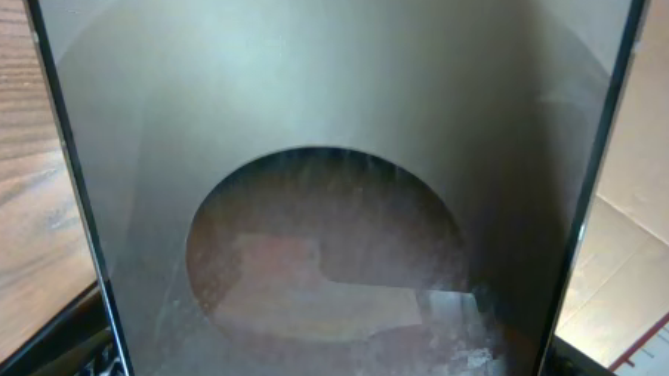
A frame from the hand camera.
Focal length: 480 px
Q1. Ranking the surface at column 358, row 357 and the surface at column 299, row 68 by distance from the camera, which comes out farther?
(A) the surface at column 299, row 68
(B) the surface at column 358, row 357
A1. B

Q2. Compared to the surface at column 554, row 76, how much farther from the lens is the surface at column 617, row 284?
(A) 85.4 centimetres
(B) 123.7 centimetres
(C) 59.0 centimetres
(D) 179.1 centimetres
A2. A

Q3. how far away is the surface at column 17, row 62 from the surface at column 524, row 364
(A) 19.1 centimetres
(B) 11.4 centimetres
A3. A

